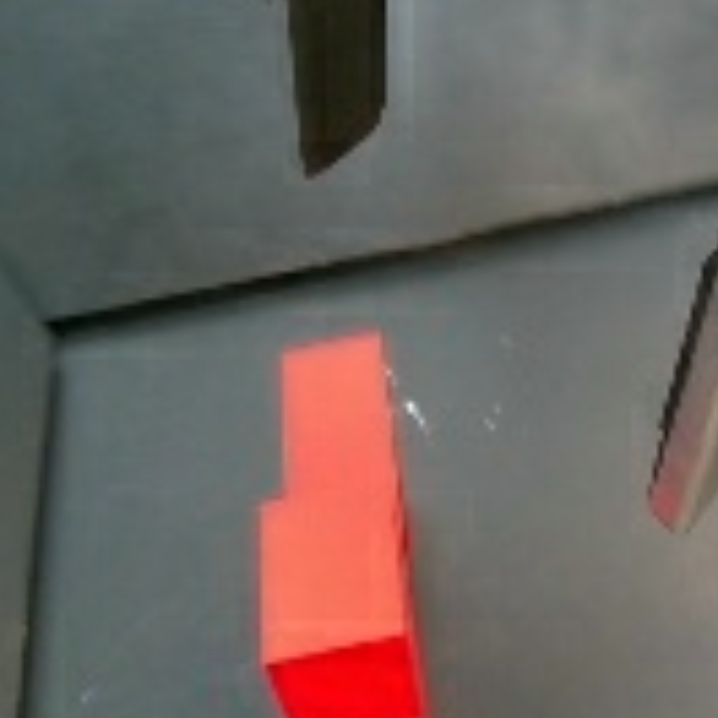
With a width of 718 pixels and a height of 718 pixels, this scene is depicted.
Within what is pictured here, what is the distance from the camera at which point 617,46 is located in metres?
0.35

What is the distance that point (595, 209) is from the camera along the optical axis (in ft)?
1.18

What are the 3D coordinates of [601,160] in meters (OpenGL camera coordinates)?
(0.102, 0.063, -0.356)

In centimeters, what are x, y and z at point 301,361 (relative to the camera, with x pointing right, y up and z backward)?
(-1.6, -0.1, -25.7)

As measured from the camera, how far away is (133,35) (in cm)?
35.8

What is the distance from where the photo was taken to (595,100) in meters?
0.35

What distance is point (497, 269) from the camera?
1.169ft

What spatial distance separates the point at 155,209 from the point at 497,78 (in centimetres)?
14.6

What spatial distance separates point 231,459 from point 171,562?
37mm

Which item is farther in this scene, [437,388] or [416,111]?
[416,111]

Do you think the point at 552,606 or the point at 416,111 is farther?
the point at 416,111

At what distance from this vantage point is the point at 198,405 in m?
0.34

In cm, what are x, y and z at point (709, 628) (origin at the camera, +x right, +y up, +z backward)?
(11.5, -6.6, -26.5)

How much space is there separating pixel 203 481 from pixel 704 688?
0.19m

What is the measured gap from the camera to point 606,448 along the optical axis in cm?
30.5

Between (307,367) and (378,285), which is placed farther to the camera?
(378,285)

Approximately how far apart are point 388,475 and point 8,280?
20.1 centimetres

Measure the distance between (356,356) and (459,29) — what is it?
145 millimetres

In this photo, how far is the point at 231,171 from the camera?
1.182 ft

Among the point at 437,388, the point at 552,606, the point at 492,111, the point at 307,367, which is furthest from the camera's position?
the point at 492,111

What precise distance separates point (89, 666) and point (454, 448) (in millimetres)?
139

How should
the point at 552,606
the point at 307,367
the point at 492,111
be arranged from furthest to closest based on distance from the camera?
the point at 492,111
the point at 552,606
the point at 307,367

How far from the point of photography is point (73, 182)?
0.36 metres
